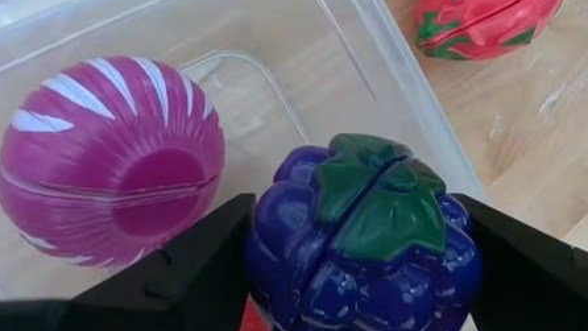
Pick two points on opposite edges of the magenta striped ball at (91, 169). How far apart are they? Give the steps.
Actual size ≈ 5.2 cm
Edge pixels: (13, 222), (204, 95)
Size in the image = √((204 - 13)² + (222 - 95)²) = 229 px
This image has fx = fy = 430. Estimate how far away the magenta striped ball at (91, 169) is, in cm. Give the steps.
Distance from the camera = focal length · actual size / size in the image = 430 · 5.2 / 229 = 9.8 cm
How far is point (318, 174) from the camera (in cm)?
8.0
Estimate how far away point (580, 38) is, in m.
0.220
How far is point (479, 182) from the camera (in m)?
0.188
